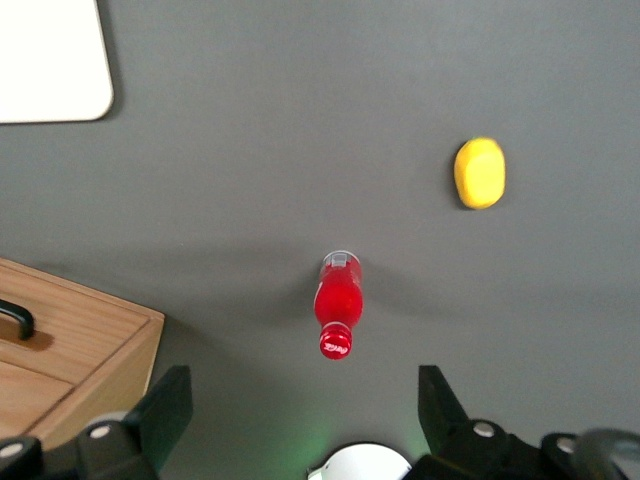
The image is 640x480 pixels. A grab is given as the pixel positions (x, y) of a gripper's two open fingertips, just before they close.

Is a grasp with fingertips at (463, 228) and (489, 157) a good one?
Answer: No

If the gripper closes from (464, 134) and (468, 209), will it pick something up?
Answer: Yes

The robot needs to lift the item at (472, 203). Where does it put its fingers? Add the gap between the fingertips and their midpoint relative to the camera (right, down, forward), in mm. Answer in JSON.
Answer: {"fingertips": [[444, 176], [505, 167]], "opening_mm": 72, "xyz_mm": [178, -81, 456]}

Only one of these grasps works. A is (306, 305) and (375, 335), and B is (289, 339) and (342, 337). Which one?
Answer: A

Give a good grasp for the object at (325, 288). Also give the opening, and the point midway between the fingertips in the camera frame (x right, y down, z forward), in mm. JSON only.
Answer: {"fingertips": [[308, 323], [363, 323]], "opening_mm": 50, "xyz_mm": [10, 76, 355]}

